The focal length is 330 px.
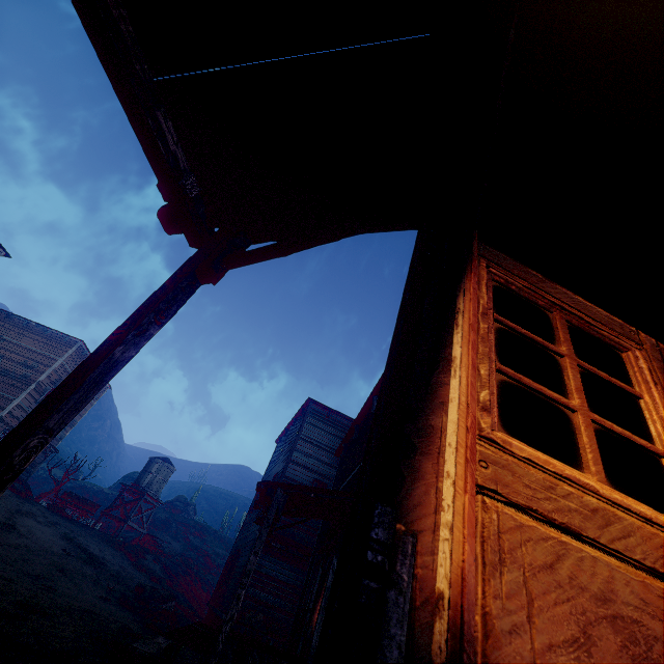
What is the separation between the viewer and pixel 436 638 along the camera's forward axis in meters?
0.71

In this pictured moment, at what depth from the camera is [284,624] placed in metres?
13.5

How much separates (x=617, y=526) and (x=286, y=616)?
1706cm

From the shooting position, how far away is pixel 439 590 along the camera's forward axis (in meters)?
0.76

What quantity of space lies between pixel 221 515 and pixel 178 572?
47307mm

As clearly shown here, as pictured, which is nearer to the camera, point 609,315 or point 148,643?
point 609,315

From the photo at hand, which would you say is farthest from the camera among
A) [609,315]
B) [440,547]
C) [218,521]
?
[218,521]

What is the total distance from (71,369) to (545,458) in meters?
36.5

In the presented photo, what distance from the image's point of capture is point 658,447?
1.45 metres

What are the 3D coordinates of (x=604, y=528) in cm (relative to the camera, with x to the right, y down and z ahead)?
(86, 62, 105)

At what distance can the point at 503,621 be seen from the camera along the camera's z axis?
2.56 ft

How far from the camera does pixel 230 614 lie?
6.35 meters

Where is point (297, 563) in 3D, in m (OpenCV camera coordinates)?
(-1.56, 10.38, 14.87)

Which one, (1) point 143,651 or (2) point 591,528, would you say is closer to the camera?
(2) point 591,528

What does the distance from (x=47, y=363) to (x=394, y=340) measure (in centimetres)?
3496

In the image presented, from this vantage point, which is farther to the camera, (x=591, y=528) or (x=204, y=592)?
(x=204, y=592)

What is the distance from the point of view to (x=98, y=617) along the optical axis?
9.03 metres

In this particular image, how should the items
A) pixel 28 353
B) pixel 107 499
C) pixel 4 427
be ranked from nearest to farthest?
pixel 4 427 < pixel 28 353 < pixel 107 499

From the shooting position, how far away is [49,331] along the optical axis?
94.5 feet

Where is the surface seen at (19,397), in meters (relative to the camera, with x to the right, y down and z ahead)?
(-23.57, 4.96, 25.02)

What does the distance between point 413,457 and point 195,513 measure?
60.5m

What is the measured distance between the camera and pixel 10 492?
70.2 feet

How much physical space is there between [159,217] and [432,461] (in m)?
2.90
